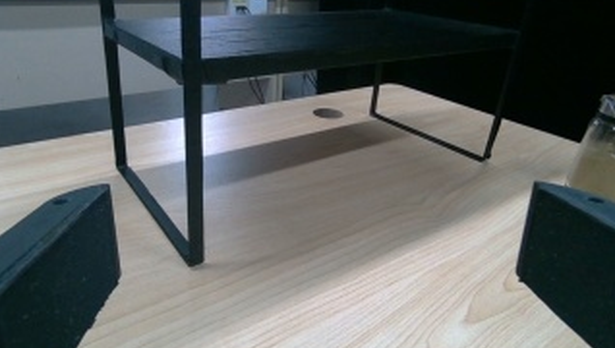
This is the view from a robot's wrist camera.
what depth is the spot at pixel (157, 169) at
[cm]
56.7 cm
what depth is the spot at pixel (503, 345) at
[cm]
34.1 cm
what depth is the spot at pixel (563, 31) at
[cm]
118.6 cm
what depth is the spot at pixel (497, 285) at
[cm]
41.1 cm
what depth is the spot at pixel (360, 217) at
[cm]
50.1 cm
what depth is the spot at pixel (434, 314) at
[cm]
36.6 cm
